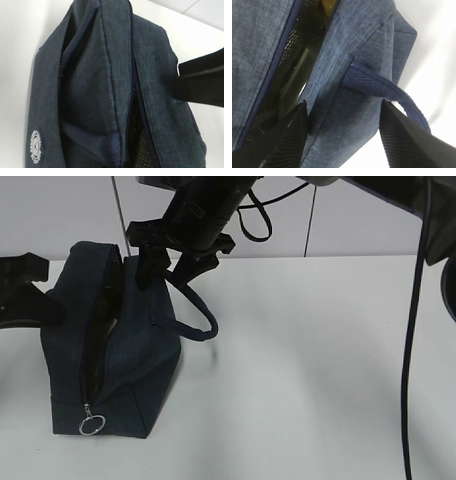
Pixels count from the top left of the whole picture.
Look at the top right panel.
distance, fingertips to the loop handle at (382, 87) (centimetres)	3.4
